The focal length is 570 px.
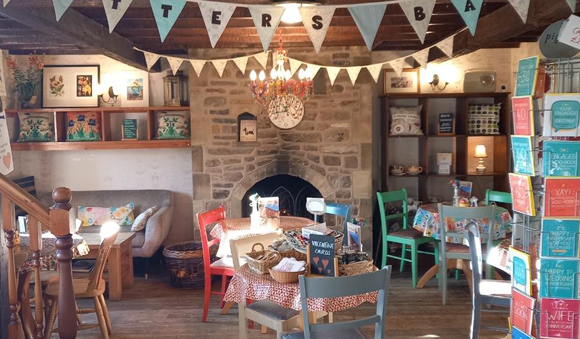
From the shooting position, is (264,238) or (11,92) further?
(11,92)

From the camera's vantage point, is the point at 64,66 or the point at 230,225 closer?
the point at 230,225

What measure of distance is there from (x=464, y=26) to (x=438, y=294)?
8.02 ft

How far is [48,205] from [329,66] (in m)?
3.60

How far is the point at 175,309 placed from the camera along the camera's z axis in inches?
195

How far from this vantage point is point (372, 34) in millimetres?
3824

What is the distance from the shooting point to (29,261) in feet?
12.6

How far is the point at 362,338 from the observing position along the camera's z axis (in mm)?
2957

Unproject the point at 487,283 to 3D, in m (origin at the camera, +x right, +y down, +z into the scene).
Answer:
(1.33, 0.77, 3.81)

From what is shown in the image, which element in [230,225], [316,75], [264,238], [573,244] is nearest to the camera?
[573,244]

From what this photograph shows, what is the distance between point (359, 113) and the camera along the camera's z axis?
20.1ft

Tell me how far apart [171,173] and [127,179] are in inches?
21.5

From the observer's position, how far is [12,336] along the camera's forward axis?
304cm

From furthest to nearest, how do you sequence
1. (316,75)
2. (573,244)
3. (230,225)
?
(316,75) → (230,225) → (573,244)

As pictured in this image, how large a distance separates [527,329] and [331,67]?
147 inches

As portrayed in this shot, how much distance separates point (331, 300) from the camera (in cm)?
292

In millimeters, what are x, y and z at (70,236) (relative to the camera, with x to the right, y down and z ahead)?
(-1102, 338, 2840)

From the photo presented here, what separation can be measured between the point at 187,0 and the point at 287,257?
1.72 metres

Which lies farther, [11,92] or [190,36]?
[11,92]

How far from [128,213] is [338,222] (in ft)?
7.79

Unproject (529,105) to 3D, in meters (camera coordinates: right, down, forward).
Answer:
(1.09, -0.29, 2.57)

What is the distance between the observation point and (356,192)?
20.4 feet

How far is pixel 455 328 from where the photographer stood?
4.41 metres
